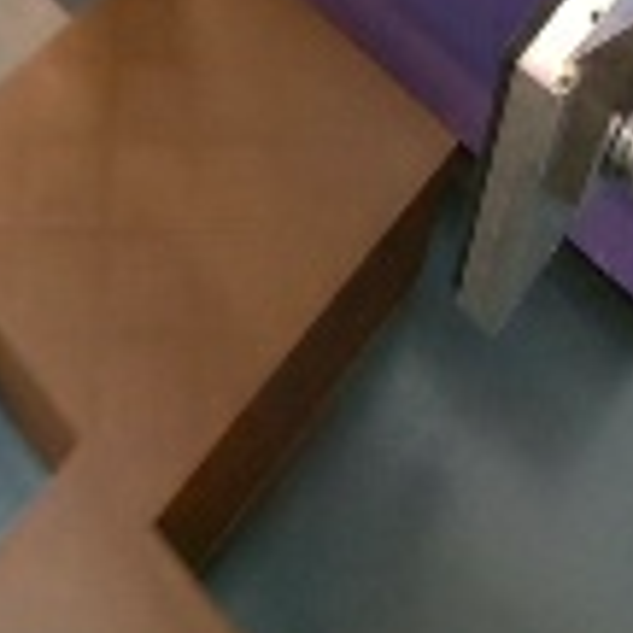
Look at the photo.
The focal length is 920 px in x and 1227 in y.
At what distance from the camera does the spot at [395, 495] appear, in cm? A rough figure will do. ~16 cm
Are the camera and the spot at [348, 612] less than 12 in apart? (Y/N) Y
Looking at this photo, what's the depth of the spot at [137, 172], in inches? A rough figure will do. ~6 in
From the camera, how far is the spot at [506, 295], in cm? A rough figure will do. ~14 cm
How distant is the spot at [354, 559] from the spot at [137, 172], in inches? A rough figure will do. ~2 in
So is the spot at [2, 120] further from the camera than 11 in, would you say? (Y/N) N
